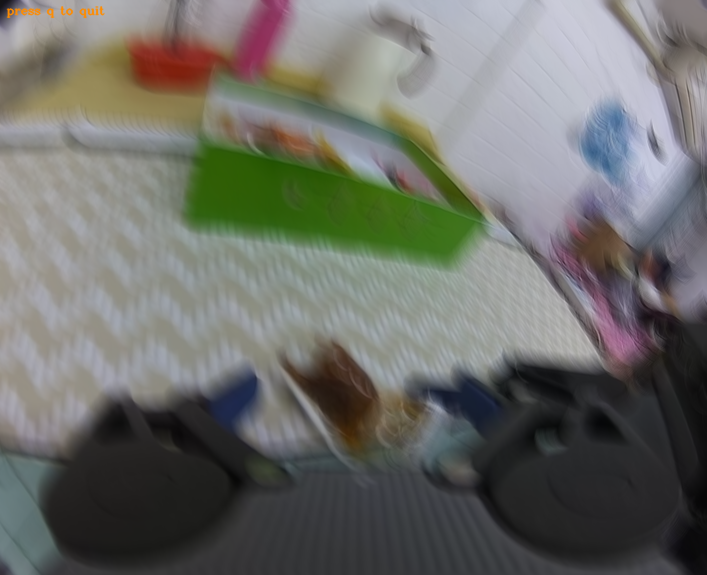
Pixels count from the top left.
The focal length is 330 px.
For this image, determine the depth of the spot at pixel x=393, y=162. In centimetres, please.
46.0
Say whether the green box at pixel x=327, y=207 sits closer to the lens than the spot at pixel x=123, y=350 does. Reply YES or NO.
NO
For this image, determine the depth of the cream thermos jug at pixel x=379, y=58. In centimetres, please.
49.9
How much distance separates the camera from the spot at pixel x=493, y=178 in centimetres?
97.5
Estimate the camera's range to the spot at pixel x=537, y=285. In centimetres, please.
47.9
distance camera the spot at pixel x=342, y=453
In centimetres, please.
15.4
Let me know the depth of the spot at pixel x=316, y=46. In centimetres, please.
53.5
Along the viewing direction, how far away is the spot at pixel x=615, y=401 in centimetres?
14.0
